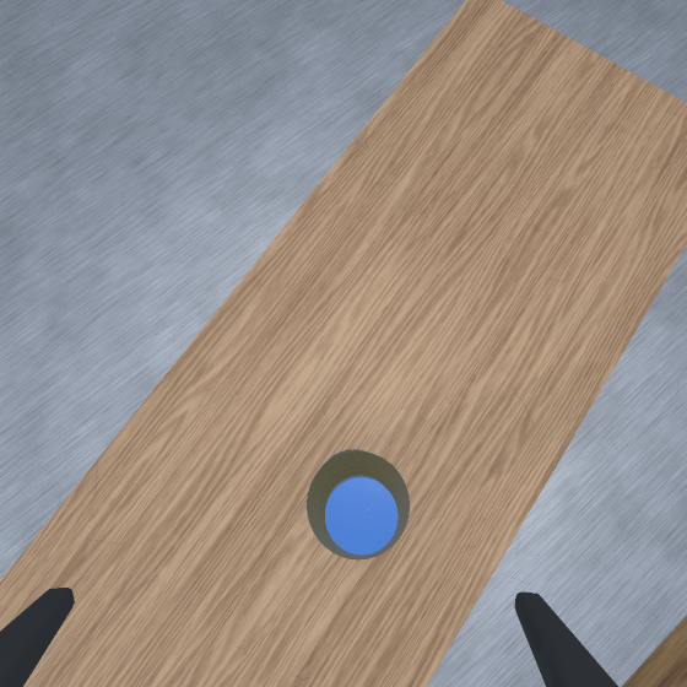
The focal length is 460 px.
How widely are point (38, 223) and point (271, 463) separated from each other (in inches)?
9.89

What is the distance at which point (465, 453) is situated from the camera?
306mm

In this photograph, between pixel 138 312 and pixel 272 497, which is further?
pixel 138 312

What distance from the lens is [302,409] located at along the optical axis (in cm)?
31.2

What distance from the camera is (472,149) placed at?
35.5 centimetres

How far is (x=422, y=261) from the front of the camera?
0.34 m

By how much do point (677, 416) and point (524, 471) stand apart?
0.12 m

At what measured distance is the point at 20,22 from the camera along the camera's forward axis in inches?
15.02

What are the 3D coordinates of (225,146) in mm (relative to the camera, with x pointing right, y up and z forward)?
(-93, 154, 357)

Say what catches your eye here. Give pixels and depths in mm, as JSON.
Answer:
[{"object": "bottle", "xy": [357, 504], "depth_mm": 188}]

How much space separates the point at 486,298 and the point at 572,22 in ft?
0.85

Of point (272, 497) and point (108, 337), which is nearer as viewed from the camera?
point (272, 497)

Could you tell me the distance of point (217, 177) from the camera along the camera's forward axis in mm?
352

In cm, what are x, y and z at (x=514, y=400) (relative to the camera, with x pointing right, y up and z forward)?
(11.8, -3.9, 31.4)

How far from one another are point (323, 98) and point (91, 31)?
0.670ft

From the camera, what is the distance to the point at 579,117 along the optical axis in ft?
1.19

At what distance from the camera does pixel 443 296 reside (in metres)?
0.33
